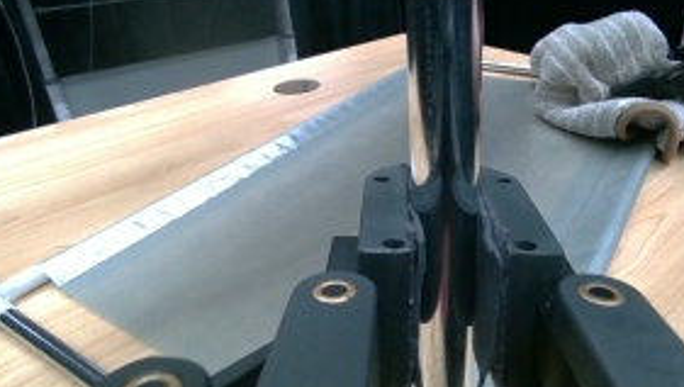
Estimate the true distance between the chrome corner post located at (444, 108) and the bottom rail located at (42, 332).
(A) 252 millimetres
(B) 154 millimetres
(A)
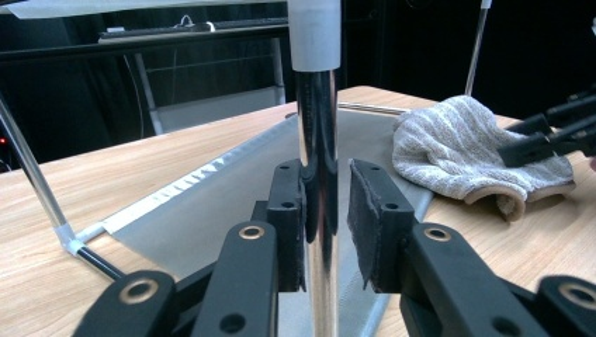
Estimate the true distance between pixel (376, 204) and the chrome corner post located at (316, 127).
26 millimetres
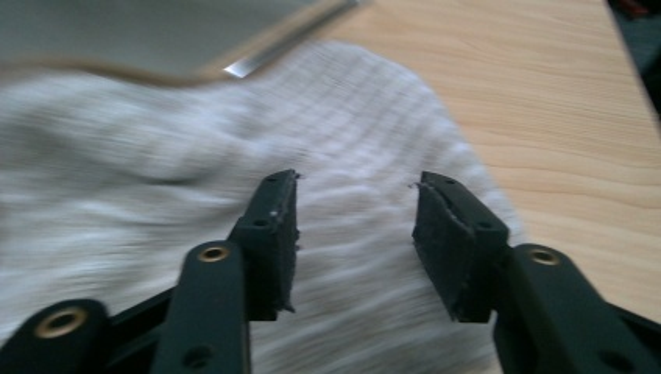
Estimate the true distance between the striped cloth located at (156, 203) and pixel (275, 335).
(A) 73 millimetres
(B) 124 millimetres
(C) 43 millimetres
(A)
